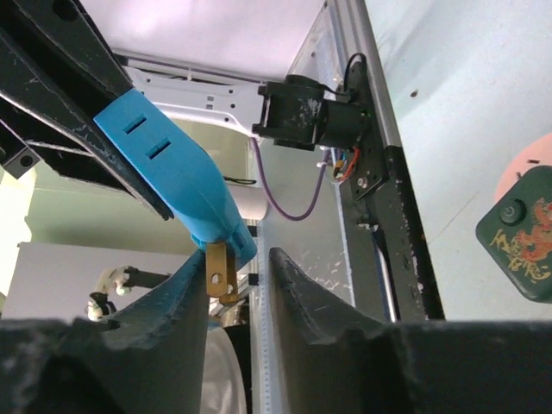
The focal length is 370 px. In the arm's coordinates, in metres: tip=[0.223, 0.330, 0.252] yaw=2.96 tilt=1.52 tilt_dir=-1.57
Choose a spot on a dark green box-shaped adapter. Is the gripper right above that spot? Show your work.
Dark green box-shaped adapter: pixel (540, 228)
Spot straight below the gripper: (536, 282)
Gap right in the image ~ 0.013 m
Gap up in the image ~ 0.025 m
Image right, in the arm's axes = (cos(yaw), sin(yaw)) = (cos(2.96), sin(2.96)) = (-0.984, 0.181)
Image up, in the arm's axes = (-sin(yaw), cos(yaw)) = (-0.181, -0.984)
Move = gap right * image right + gap up * image up = 0.013 * (-0.984, 0.181) + 0.025 * (-0.181, -0.984) = (-0.017, -0.022) m
Target = tip + move = (0.223, 0.330) + (-0.017, -0.022) = (0.206, 0.308) m
Distance to move = sqrt((-0.017)**2 + (-0.022)**2) = 0.028 m
Lined up (within 0.02 m)? 0.028 >= 0.02, so no
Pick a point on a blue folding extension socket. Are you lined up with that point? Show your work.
Blue folding extension socket: pixel (174, 166)
Spot straight below the gripper: (536, 282)
Gap right in the image ~ 0.055 m (measured in the arm's xy plane; from this camera angle, the point appears left of the landing spot)
Gap up in the image ~ -0.001 m
Image right, in the arm's axes = (cos(yaw), sin(yaw)) = (cos(2.96), sin(2.96)) = (-0.984, 0.181)
Image up, in the arm's axes = (-sin(yaw), cos(yaw)) = (-0.181, -0.984)
Move = gap right * image right + gap up * image up = 0.055 * (-0.984, 0.181) + (-0.001) * (-0.181, -0.984) = (-0.054, 0.011) m
Target = tip + move = (0.223, 0.330) + (-0.054, 0.011) = (0.169, 0.341) m
Distance to move = sqrt((-0.054)**2 + 0.011**2) = 0.055 m
Lined up (within 0.02 m)? 0.055 >= 0.02, so no
